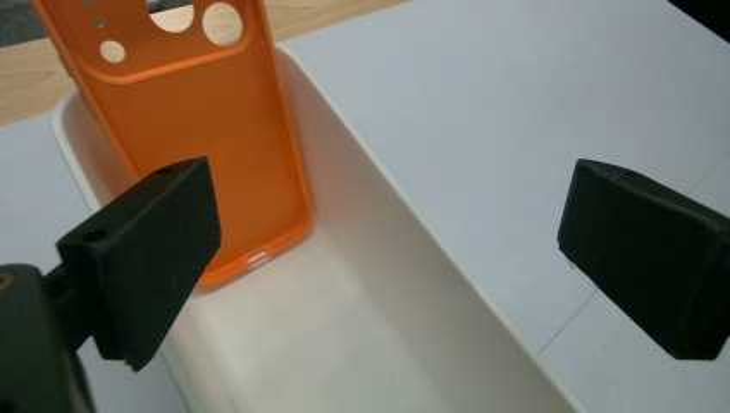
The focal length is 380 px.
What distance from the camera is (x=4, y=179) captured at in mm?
210

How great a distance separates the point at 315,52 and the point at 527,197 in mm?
205

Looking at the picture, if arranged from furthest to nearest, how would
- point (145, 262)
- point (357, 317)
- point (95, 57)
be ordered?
point (357, 317)
point (95, 57)
point (145, 262)

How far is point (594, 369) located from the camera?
222mm

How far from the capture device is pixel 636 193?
0.240ft

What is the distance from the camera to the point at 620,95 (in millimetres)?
362

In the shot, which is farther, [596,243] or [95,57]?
[95,57]

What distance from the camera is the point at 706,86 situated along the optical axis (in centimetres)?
39.8

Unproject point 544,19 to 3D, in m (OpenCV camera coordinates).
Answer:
(0.197, -0.205, 0.406)

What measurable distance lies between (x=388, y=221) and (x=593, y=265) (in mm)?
86

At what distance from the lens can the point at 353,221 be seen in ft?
0.61

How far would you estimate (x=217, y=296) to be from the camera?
0.659 ft

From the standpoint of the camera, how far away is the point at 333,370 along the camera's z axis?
193 millimetres

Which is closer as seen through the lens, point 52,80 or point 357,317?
point 357,317

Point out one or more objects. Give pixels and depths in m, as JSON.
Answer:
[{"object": "long white bin", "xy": [448, 284], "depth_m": 0.144}]

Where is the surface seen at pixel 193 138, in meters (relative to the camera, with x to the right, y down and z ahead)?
(-0.077, -0.031, 0.168)

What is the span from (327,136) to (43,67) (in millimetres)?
257

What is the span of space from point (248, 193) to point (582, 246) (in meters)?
0.16
